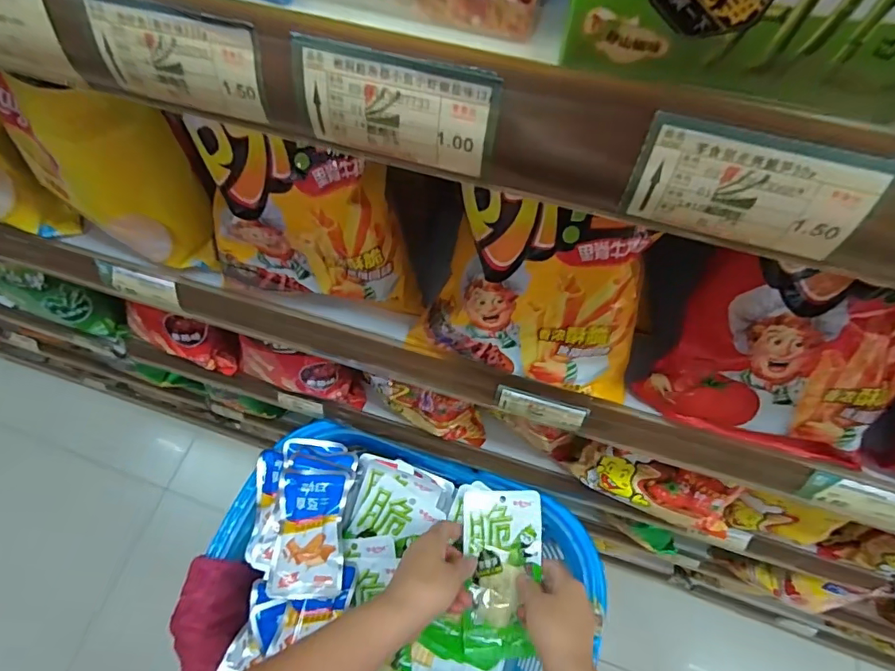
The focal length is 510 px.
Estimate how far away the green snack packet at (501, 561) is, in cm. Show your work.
Edge pixels: (488, 489), (488, 667)
Real size ≈ 19.0 cm
Size in the image = 667 − 489 = 178 px
Distance = focal length × real size / size in the image = 510 × 19.0 / 178 = 54.4 cm
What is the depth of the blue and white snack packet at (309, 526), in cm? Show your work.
Edge pixels: (316, 471), (302, 599)
Real size ≈ 13.6 cm
Size in the image = √((316 − 302)² + (599 − 471)²) = 129 px
Distance = focal length × real size / size in the image = 510 × 13.6 / 129 = 53.8 cm
